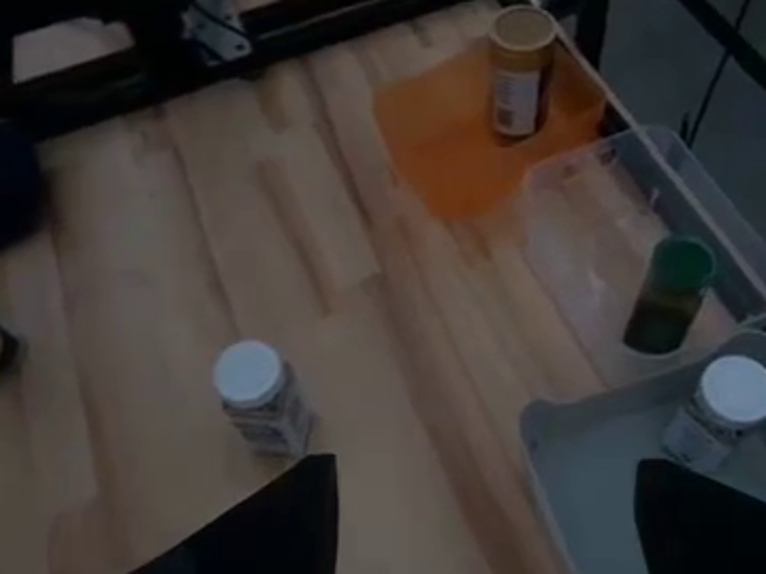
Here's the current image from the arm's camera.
Toward which side of the frame must the orange bin near (461, 167) be moved to get to the white-lid jar near (732, 404)? Say left or right.
=> right
For moving the green-lidded jar near (679, 274) to the orange bin near (461, 167), state the direction in the image: up or down.
=> up
What horizontal direction, left or right, takes the green-lidded jar near (679, 274) to the orange bin near (461, 167) in this picture?
=> left
Is the green-lidded jar near (679, 274) narrow enough to fit in a gripper that opens to 2 cm?
=> no
